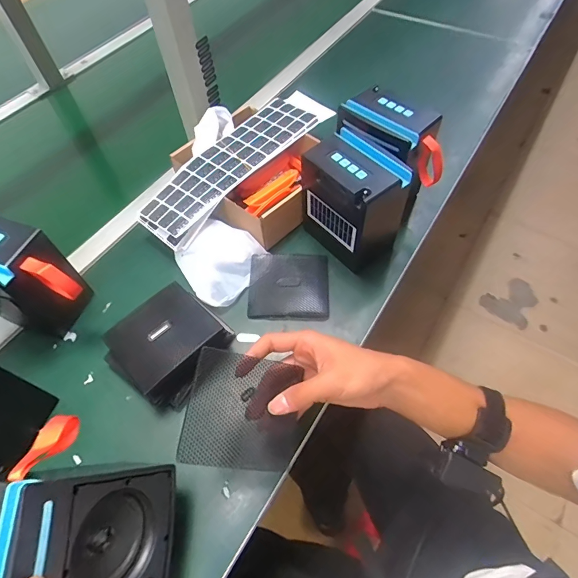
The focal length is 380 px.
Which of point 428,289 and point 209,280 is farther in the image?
point 428,289

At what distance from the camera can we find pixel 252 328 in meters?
0.50

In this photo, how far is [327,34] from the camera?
929 millimetres

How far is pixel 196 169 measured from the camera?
564 mm

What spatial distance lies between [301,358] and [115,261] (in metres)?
0.34

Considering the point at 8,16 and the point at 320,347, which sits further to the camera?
the point at 8,16

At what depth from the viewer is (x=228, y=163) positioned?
56.9cm

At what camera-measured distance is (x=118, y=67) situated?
0.87 meters

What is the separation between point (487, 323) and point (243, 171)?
109.5 centimetres

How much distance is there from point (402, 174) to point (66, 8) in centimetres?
127.3

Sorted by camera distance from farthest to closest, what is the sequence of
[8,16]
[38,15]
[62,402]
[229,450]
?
[38,15], [8,16], [62,402], [229,450]

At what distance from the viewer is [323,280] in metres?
0.54

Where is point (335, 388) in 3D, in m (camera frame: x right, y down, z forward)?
(0.043, 0.093, 0.358)

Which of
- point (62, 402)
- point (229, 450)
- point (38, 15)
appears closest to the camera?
point (229, 450)

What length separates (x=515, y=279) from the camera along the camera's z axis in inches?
53.06

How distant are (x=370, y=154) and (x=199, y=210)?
236mm

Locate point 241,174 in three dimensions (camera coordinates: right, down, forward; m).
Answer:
(-0.069, -0.168, 0.561)

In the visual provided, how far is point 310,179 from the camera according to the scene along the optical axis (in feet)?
1.61

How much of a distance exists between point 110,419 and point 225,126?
0.46 m

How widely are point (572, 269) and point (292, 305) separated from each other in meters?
1.31

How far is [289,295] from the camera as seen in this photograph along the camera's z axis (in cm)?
52.2

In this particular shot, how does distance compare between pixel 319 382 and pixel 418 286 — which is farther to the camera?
pixel 418 286

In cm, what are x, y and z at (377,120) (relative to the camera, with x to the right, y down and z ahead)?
(11.5, -21.9, 50.1)
